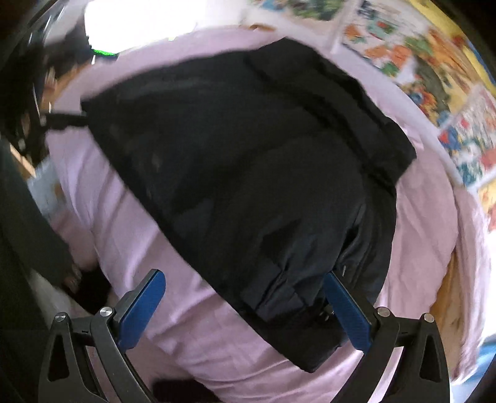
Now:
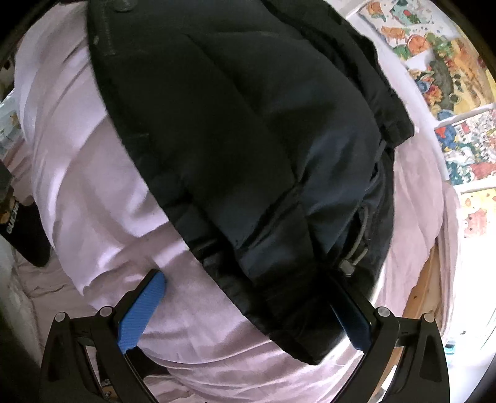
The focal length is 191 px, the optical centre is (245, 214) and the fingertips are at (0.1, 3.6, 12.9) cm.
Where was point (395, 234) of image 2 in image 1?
[402, 264]
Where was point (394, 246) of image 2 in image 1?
[402, 275]
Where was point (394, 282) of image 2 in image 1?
[403, 308]
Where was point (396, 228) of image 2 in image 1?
[403, 259]
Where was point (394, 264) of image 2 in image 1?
[402, 291]
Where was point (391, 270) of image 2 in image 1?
[399, 298]
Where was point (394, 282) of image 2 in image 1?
[404, 310]
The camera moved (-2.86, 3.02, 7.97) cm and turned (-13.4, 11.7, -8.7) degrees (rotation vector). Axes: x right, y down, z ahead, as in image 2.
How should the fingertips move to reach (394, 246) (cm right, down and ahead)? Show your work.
Same point in image 1: (402, 275)
Lens distortion: too large to triangulate
Depth: about 22.4 cm
Right of the camera: about 23.0 cm
Down from the camera: about 4.9 cm
From the fingertips = (right, down, depth) - fingertips = (23.0, 4.9, 22.4) - (0.1, 3.6, 12.9) = (22.9, 1.3, 9.5) cm
Between the fingers? no
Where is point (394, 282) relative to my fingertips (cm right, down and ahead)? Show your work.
Same point in image 1: (403, 308)
Lens distortion: too large to triangulate
Depth: about 20.0 cm
Right of the camera: about 21.6 cm
Down from the camera: about 9.8 cm
From the fingertips = (right, down, depth) - fingertips = (21.6, 9.8, 20.0) - (0.1, 3.6, 12.9) = (21.5, 6.2, 7.1) cm
Between the fingers? no
